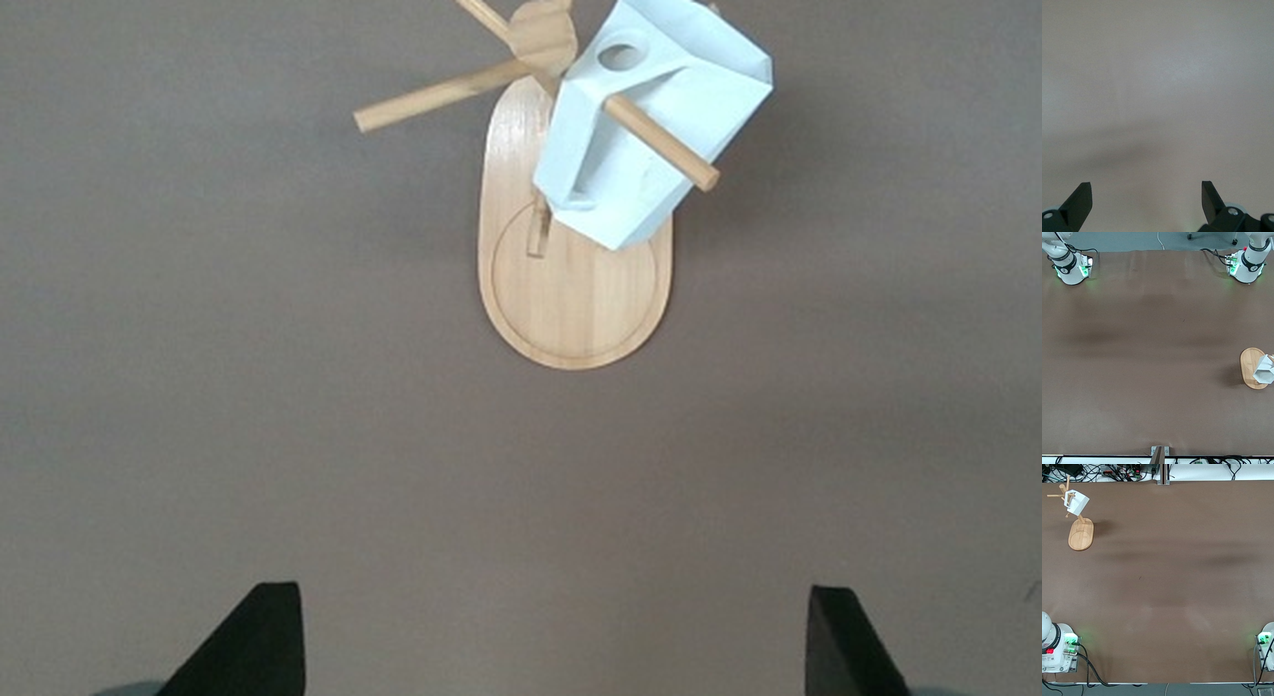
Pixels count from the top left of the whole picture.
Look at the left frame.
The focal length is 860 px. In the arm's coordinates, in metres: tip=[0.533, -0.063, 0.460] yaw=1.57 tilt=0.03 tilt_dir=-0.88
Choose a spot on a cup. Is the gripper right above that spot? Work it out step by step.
Cup: at (667, 107)
Where the gripper would land: (608, 333)
Error right in the picture ~ 0.032 m
Error up in the picture ~ 0.127 m
Picture right, in the arm's axes = (cos(yaw), sin(yaw)) = (cos(1.57), sin(1.57)) = (0.001, 1.000)
Picture up, in the arm's axes = (-sin(yaw), cos(yaw)) = (-1.000, 0.001)
Move = error right * picture right + error up * picture up = 0.032 * (0.001, 1.000) + 0.127 * (-1.000, 0.001) = (-0.127, 0.032) m
Target = tip + move = (0.533, -0.063) + (-0.127, 0.032) = (0.406, -0.031) m
Length of the move = sqrt((-0.127)**2 + 0.032**2) = 0.131 m
Lined up (within 0.02 m)? 0.131 >= 0.02, so no
